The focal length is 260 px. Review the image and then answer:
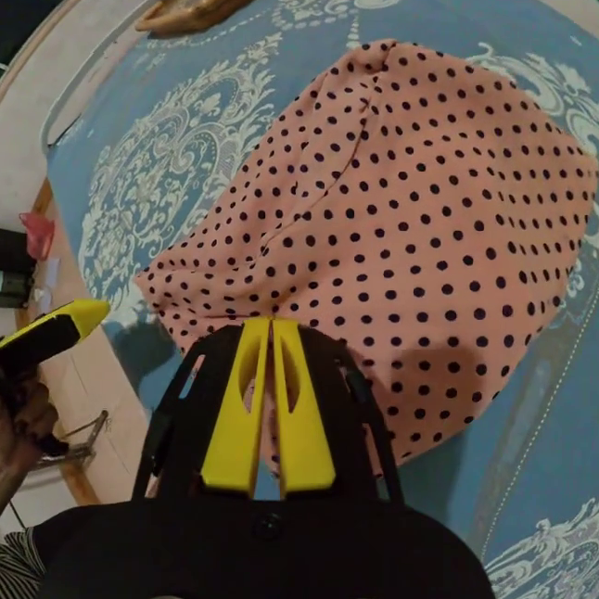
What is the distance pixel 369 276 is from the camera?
0.21m

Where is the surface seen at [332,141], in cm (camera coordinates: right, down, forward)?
(3.2, -14.2, 21.3)

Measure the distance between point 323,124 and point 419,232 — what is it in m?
0.13

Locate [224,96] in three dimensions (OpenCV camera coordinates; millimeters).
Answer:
(-107, -327, 338)

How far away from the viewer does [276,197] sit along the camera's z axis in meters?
0.24

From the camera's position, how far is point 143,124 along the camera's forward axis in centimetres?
40.6

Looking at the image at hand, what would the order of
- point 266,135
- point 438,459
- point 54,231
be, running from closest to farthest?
1. point 438,459
2. point 266,135
3. point 54,231

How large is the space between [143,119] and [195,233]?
0.39 metres

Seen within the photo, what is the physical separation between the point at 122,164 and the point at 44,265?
2787 millimetres

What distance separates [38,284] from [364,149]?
10.966 ft

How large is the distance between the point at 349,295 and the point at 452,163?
145 millimetres

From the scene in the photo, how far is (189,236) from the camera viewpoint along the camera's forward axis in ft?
1.02

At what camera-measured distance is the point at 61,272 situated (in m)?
1.74

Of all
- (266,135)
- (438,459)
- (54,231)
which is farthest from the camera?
(54,231)

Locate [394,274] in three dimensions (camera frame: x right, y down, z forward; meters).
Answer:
(0.075, -0.021, 0.201)

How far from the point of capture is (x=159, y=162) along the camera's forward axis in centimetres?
36.3

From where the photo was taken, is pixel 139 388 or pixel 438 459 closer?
pixel 438 459

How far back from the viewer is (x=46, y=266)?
187.6 centimetres

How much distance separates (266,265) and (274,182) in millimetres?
89

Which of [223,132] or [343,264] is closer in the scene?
[343,264]

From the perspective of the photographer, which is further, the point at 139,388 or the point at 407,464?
the point at 139,388

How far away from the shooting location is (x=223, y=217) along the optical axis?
0.868 feet

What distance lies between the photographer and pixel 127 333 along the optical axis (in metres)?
0.32
